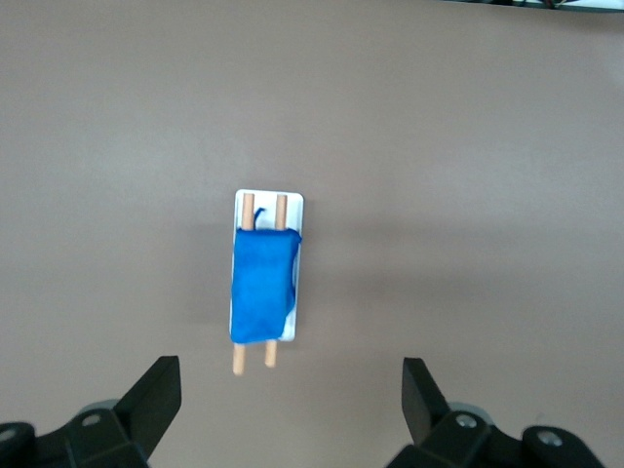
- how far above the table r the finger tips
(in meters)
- The tips are 0.458m up.
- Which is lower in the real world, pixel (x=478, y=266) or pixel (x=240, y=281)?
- It's pixel (x=478, y=266).
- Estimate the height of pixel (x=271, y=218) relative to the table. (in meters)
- It's 0.082m up.
